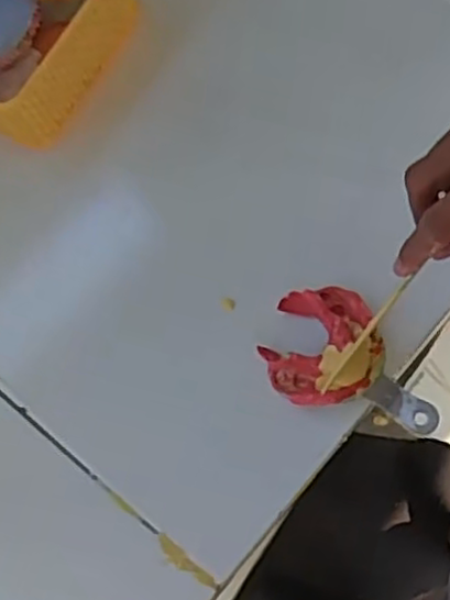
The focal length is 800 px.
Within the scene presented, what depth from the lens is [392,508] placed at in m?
1.249

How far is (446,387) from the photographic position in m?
1.220

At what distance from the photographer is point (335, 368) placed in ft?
1.542

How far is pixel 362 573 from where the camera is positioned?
1225mm

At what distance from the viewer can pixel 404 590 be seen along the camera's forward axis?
122.0 centimetres

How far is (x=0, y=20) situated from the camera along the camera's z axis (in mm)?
539

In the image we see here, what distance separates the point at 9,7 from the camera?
544 mm

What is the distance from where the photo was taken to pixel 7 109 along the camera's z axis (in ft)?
1.671
